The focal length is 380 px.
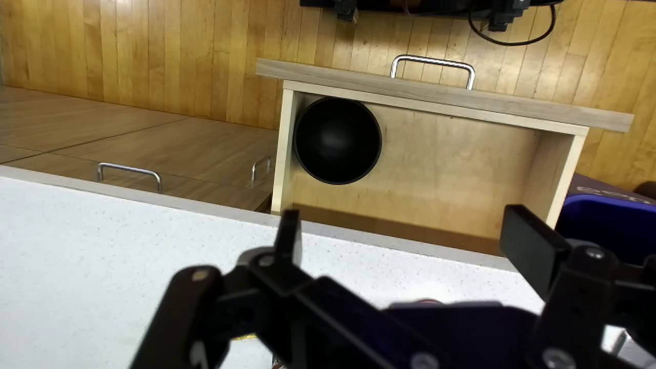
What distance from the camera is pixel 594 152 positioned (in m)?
1.181

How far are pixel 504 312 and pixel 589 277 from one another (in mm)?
25

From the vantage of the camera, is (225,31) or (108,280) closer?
(108,280)

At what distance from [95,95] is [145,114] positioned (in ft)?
0.906

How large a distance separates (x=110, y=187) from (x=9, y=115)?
0.717m

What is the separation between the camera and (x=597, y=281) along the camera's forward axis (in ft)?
0.316

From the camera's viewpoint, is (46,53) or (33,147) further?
(46,53)

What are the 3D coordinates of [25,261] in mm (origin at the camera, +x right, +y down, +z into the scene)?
(-414, 105, 511)

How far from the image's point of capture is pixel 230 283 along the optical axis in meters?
0.114

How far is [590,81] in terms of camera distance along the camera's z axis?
113.0cm

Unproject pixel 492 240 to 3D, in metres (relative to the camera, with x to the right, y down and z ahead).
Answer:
(0.249, 0.087, 0.579)

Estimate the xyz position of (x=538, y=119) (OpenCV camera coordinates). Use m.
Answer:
(0.234, -0.073, 0.423)

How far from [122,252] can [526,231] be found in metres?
0.492

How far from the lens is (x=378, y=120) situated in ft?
1.841

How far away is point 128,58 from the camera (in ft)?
4.223

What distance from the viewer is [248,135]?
1.116 metres

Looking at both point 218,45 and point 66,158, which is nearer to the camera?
point 66,158

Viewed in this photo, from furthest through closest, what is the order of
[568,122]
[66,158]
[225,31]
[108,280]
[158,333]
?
1. [225,31]
2. [66,158]
3. [108,280]
4. [568,122]
5. [158,333]

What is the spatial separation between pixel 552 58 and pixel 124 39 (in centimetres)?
137.3

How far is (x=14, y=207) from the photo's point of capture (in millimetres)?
493

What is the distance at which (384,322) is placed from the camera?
8.1 cm

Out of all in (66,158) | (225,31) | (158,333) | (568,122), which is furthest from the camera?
(225,31)

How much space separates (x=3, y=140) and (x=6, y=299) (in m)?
0.389
